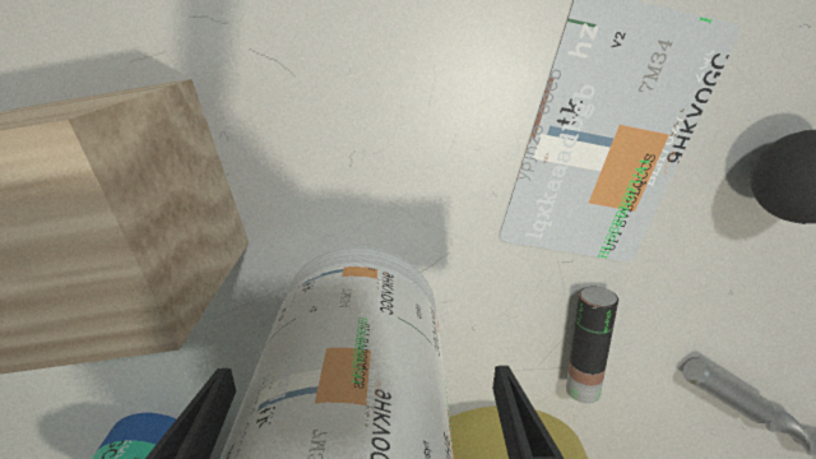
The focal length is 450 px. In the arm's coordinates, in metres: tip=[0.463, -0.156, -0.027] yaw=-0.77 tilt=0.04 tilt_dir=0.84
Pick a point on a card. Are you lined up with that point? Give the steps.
Card: at (613, 125)
Going straight down, the gripper lands at: (372, 292)
Error right in the image ~ 0.082 m
Error up in the image ~ 0.056 m
Image right, in the arm's axes = (cos(yaw), sin(yaw)) = (cos(-0.77), sin(-0.77)) = (0.718, -0.696)
Image up, in the arm's axes = (-sin(yaw), cos(yaw)) = (0.696, 0.718)
Move = error right * image right + error up * image up = 0.082 * (0.718, -0.696) + 0.056 * (0.696, 0.718) = (0.098, -0.017) m
New position = tip + move = (0.463, -0.156) + (0.098, -0.017) = (0.561, -0.173) m
Length of the move = sqrt(0.098**2 + (-0.017)**2) = 0.099 m
Lined up (within 0.02 m)? 0.099 >= 0.02, so no
